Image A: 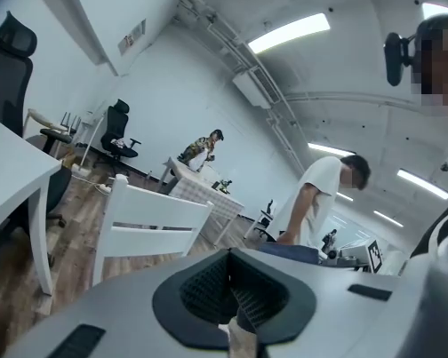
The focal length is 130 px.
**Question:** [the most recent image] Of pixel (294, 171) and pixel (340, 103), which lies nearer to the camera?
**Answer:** pixel (340, 103)

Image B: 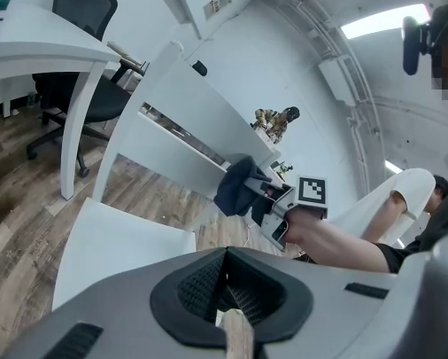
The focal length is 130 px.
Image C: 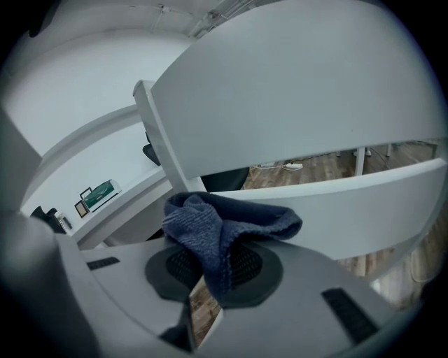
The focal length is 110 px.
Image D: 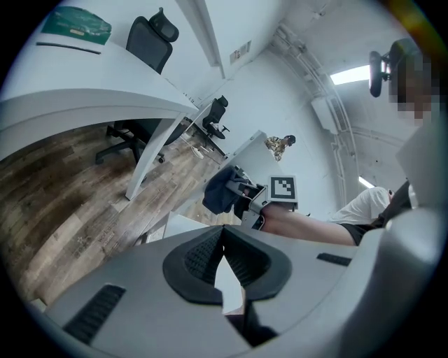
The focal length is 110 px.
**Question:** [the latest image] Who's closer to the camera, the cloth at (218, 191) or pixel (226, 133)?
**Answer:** the cloth at (218, 191)

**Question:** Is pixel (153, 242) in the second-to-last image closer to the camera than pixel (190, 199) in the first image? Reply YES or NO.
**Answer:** YES

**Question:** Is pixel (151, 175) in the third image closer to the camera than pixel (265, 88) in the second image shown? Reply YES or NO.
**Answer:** YES

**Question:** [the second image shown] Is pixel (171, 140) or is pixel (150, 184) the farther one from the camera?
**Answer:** pixel (150, 184)

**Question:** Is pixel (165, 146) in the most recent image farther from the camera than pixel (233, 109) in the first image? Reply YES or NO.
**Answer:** NO

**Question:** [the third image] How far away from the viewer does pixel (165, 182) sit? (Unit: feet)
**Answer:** 1.1 ft

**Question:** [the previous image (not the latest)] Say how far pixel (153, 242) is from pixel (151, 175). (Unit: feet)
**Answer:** 0.8 ft

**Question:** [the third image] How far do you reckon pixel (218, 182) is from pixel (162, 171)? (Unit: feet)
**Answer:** 1.7 ft

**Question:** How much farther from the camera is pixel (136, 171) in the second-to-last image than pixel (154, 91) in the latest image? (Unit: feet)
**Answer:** 2.7 ft

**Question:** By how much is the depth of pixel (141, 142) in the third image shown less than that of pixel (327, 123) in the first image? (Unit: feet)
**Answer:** 6.2 ft

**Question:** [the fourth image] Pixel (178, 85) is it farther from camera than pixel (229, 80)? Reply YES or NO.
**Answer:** NO

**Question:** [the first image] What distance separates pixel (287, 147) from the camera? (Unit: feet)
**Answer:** 12.4 ft

